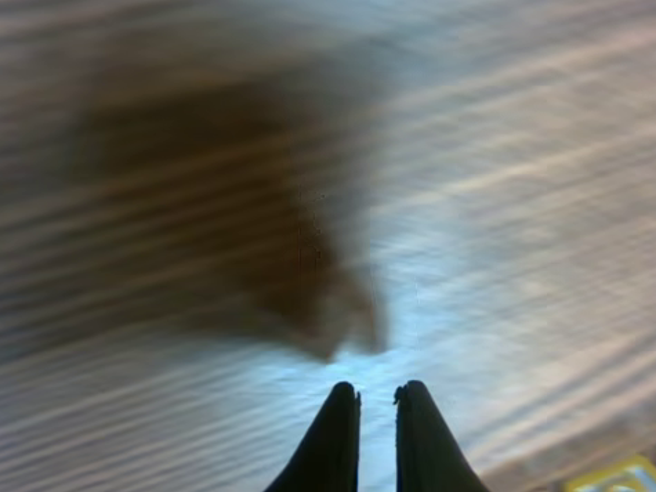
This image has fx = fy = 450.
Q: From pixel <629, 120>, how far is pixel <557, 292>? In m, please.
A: I'd say 0.043 m.
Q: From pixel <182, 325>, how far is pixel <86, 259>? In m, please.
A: I'd say 0.022 m.
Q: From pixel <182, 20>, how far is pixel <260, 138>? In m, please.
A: I'd say 0.023 m.
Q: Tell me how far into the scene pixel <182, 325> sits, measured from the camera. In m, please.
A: Its depth is about 0.098 m.
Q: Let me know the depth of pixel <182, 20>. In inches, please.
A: Estimated at 3.0 in.
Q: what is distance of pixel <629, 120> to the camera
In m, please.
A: Maybe 0.092 m.
